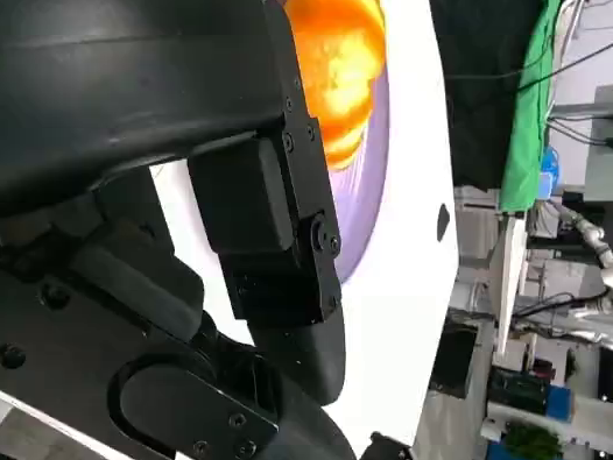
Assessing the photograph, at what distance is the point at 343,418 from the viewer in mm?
405

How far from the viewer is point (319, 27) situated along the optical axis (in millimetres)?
208

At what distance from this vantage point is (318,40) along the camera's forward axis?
0.682ft

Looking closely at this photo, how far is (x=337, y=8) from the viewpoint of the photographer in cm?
20.9

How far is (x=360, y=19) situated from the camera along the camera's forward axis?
0.701ft

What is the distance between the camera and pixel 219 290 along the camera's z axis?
0.23m

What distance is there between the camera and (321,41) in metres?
0.21

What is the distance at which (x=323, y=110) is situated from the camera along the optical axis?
0.717ft
